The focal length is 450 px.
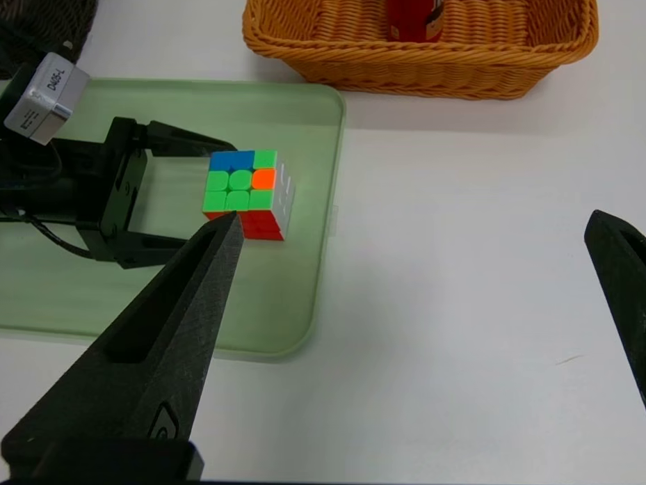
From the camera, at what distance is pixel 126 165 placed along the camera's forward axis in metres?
0.362

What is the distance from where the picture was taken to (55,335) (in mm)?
401

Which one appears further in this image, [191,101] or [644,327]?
[191,101]

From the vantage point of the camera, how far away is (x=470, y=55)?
347 mm

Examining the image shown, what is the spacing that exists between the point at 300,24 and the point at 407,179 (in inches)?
8.16

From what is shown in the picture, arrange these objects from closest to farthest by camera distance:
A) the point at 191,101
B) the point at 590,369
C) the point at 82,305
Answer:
the point at 590,369 → the point at 82,305 → the point at 191,101

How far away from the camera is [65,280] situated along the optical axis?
42.1 cm

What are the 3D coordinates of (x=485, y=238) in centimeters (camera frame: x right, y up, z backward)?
(13.9, 0.4, -37.5)

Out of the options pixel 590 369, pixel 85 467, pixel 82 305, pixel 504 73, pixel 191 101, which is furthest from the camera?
pixel 191 101

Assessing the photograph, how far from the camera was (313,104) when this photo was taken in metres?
0.459

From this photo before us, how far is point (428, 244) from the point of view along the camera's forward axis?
381 mm

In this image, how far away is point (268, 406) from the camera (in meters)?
0.349

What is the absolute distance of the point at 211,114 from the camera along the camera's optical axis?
47.5 cm

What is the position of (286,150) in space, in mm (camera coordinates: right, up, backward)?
(-34, 88, -442)

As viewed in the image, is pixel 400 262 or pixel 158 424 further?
pixel 400 262

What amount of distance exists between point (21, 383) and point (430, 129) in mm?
414

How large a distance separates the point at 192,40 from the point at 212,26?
2.9cm

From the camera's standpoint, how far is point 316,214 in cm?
40.8

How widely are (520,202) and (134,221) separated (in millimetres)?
351

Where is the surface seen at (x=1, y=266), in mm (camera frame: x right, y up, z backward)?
(-287, -22, -438)

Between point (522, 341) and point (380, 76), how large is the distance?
268 mm

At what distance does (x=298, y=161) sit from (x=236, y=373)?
19.9 centimetres

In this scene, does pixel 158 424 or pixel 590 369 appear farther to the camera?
pixel 590 369
